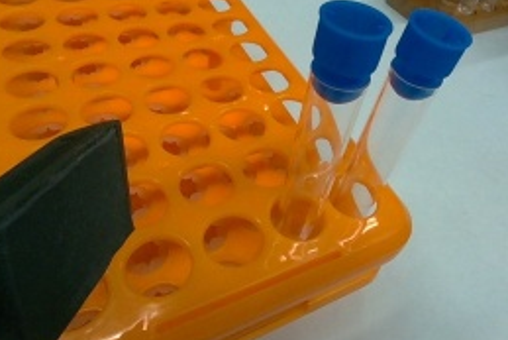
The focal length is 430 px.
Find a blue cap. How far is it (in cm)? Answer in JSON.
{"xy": [355, 28], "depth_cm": 9.0}
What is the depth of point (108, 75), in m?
0.175
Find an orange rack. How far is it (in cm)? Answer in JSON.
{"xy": [120, 38], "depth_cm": 19.6}
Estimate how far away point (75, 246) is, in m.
0.069
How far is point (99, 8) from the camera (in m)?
0.206
